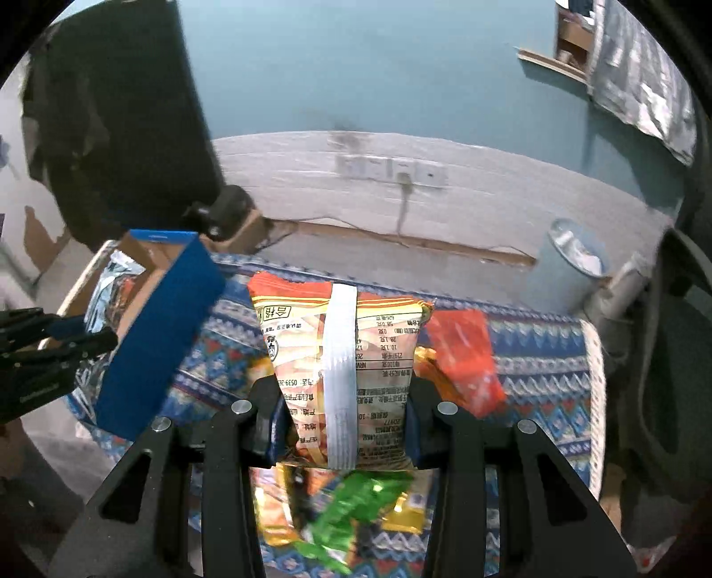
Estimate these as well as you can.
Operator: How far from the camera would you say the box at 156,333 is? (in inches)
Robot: 11.7 in, roughly.
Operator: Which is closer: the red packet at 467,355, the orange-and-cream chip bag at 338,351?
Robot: Pretty sure it's the orange-and-cream chip bag.
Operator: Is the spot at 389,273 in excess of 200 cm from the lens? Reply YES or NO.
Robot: NO
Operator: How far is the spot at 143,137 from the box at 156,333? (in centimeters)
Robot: approx 69.0 cm
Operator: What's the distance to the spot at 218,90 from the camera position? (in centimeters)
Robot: It's roughly 67.8 cm from the lens.
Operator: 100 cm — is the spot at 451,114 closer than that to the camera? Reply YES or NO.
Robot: YES
